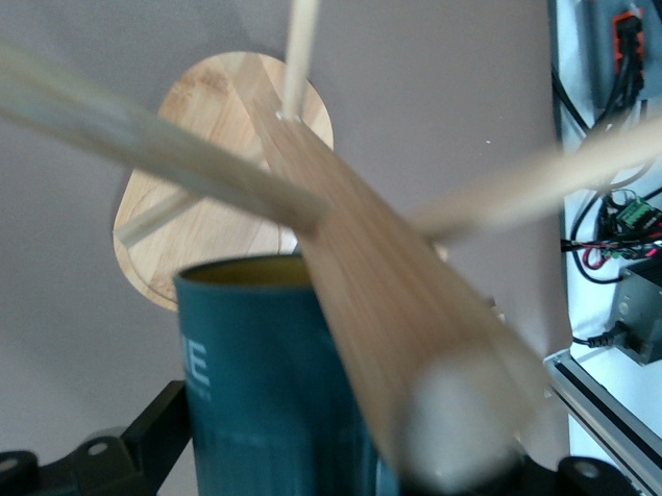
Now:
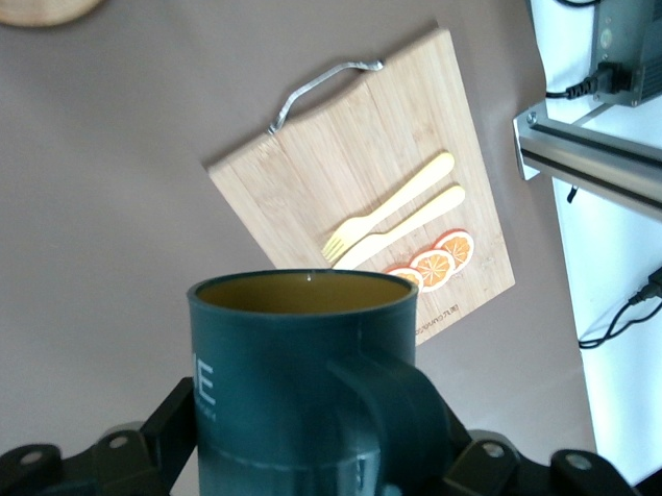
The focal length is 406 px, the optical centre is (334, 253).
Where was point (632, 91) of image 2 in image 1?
[641, 355]
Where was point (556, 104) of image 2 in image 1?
[578, 347]
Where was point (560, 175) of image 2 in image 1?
[575, 417]
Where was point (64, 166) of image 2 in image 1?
hidden
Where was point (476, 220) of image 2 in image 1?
hidden
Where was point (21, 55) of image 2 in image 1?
hidden
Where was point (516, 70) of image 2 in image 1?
[550, 326]
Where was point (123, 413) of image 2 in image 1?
out of view
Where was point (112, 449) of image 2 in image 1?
on the gripper
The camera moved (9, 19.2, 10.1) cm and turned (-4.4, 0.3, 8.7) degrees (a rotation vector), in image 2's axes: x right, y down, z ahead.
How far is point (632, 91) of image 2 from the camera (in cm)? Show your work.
Match in image 1: (641, 355)
Lens distortion: small
With the camera's turn undone = (641, 355) rotated by (4.4, -0.3, -8.7) degrees = (643, 276)
Shift in y = 276 - 91 = 185 px
Pixels from centre = 276 - 253 = 23 px
Depth = (focal length * move down - pixels from centre * move ahead) / shift = (406 * 19.2 - 23 * 10.1) / 185 = (7795.2 - 232.3) / 185 = 7562.9 / 185 = 40.9 cm
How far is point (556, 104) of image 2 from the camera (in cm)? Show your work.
Match in image 1: (578, 347)
Lens distortion: small
With the camera's turn undone = (578, 347) rotated by (4.4, -0.3, -8.7) degrees = (581, 278)
Shift in y = 278 - 104 = 174 px
Pixels from centre = 278 - 253 = 25 px
Depth = (focal length * move down - pixels from centre * move ahead) / shift = (406 * 19.2 - 25 * 10.1) / 174 = (7795.2 - 252.5) / 174 = 7542.7 / 174 = 43.3 cm
